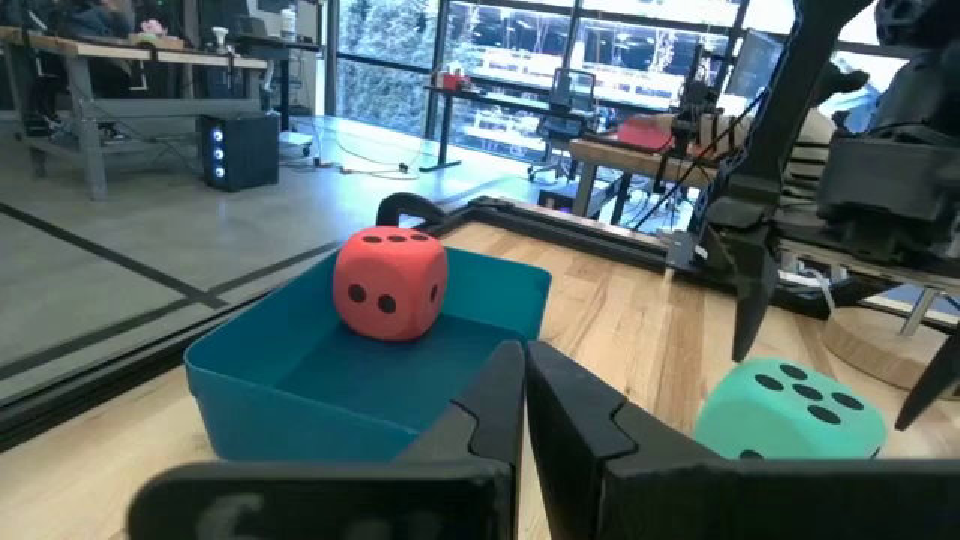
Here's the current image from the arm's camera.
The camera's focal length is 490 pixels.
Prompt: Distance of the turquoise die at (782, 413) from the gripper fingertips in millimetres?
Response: around 243mm

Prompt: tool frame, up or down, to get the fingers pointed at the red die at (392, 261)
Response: down

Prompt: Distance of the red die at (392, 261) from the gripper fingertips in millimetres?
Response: around 296mm

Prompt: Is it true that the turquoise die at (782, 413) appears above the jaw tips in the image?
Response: no

